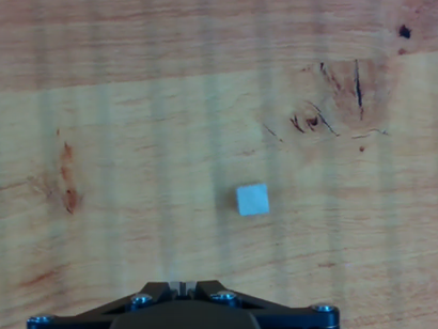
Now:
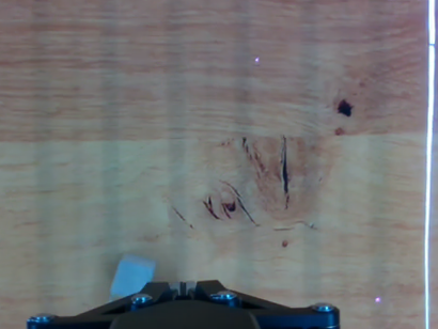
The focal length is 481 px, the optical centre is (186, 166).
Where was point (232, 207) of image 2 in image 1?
[315, 122]
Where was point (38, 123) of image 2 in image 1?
[149, 64]
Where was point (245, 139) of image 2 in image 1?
[322, 64]
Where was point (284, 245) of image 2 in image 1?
[361, 150]
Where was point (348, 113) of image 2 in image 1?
[408, 36]
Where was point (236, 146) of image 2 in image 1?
[315, 71]
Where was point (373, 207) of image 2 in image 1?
[434, 113]
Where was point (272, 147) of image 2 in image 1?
[346, 69]
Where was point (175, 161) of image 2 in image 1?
[265, 87]
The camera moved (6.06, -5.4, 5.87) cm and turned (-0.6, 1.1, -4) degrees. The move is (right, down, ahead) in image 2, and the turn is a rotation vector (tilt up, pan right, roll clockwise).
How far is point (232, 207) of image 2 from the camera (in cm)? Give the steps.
In image 1: (315, 122)
Lens distortion: small
Without the rotation = (315, 122) rotated by (0.6, -1.1, 4) degrees = (308, 126)
Parallax in y = 126 − 207 = -81 px
Pixels from centre = 126 − 166 = -40 px
Depth = (focal length × move down − pixels from centre × move ahead) / parallax = (481 × (-5.4) − (-40) × 5.87) / (-81) = (-2597.4 − (-234.8)) / (-81) = -2362.6 / (-81) = 29.2 cm
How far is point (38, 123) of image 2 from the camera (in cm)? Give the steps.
In image 1: (149, 64)
Lens distortion: small
Without the rotation = (149, 64) rotated by (0.6, -1.1, 4) degrees = (147, 56)
Parallax in x = 147 − 38 = 109 px
Pixels from centre = 147 − 186 = -39 px
Depth = (focal length × move right − pixels from centre × move ahead) / parallax = (481 × 6.06 − (-39) × 5.87) / 109 = (2914.86 − (-228.93)) / 109 = 3143.79 / 109 = 28.8 cm
